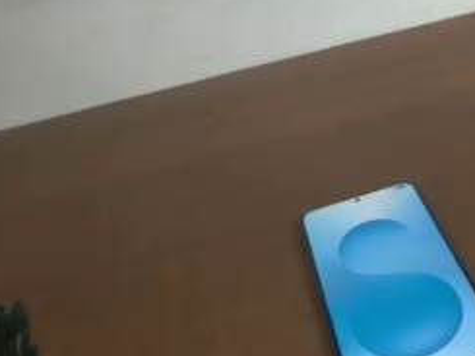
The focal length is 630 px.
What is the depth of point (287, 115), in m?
0.529
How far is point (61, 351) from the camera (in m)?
0.344
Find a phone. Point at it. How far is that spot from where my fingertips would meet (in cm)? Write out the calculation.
Where the fingertips would meet: at (324, 343), depth ≈ 9.5 cm
Phone: at (427, 355), depth ≈ 28.7 cm
Ahead = object depth − fingertip depth = 28.7 − 9.5 = 19.2 cm
Right of the fingertips ≈ 4.5 cm
Down from the fingertips ≈ 7.3 cm
Straight-line distance = √(ahead² + right² + down²) = √(19.2² + 4.5² + 7.3²) = 21.0 cm
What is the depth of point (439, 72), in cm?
54.2
